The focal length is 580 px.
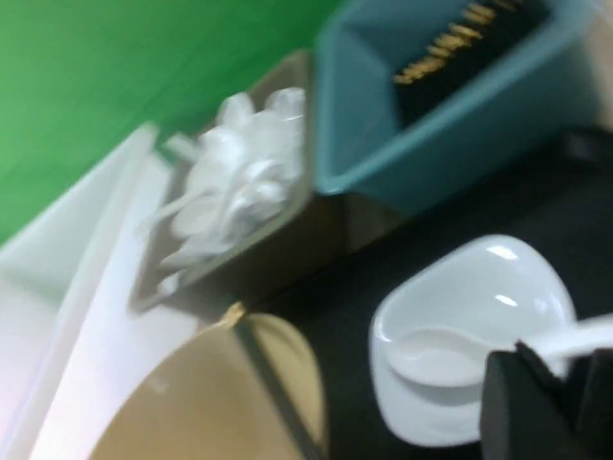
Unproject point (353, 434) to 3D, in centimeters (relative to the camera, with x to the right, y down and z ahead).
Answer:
(3.1, 13.6, 38.3)

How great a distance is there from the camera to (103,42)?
674 mm

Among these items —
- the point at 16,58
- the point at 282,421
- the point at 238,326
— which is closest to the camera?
the point at 282,421

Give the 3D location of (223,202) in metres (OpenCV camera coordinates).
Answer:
(-0.076, -0.025, 0.537)

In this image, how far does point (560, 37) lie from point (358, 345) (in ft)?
0.816

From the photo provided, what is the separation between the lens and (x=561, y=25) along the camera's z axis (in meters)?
0.328

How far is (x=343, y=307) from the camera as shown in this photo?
475mm

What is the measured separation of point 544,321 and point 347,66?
36.6 cm

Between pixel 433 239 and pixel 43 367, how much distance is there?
309mm

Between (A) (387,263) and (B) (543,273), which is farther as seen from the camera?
(A) (387,263)

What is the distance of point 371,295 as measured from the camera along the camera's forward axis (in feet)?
1.502

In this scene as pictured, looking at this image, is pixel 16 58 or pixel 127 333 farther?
pixel 16 58

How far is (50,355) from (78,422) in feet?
0.182

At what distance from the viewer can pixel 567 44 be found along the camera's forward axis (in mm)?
342

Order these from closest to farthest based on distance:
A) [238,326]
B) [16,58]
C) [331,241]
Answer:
1. [238,326]
2. [331,241]
3. [16,58]

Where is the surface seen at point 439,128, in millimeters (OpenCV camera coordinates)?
(86, -66, 372)

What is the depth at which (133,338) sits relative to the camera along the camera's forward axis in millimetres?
538

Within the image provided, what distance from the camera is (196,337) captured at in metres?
0.428

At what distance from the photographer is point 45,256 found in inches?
33.47

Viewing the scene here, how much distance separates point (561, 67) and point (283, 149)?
10.94 inches

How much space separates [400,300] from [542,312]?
0.311 ft

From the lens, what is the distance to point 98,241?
56.1 cm

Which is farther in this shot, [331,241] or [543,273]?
[331,241]
